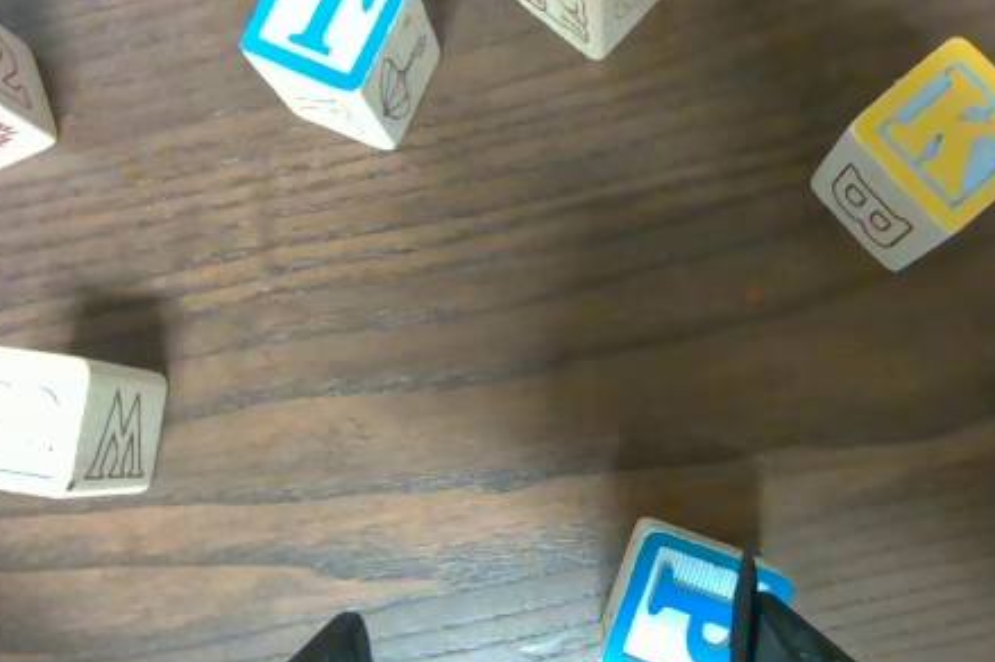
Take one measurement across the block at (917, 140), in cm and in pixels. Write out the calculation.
Actual span ≈ 2.9 cm
Endpoints: (880, 99), (980, 211)
Span in the image = √((980 − 880)² + (211 − 99)²) = 150 px
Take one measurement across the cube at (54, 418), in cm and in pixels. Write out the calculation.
Actual span ≈ 2.9 cm
Endpoints: (43, 494), (64, 357)
Span in the image = √((64 − 43)² + (494 − 357)²) = 139 px
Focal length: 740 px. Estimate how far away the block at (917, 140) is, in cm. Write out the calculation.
Distance from the camera = focal length × actual span ÷ span in the image = 740 × 2.9 ÷ 150 = 14.3 cm
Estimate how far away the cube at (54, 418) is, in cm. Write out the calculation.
Distance from the camera = focal length × actual span ÷ span in the image = 740 × 2.9 ÷ 139 = 15.4 cm
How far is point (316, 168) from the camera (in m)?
0.19
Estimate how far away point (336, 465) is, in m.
0.18
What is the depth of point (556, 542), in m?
0.17
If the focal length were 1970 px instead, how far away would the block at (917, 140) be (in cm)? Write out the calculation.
Distance from the camera = focal length × actual span ÷ span in the image = 1970 × 2.9 ÷ 150 = 38.1 cm
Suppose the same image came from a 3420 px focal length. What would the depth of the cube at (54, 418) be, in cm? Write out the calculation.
Distance from the camera = focal length × actual span ÷ span in the image = 3420 × 2.9 ÷ 139 = 71.4 cm
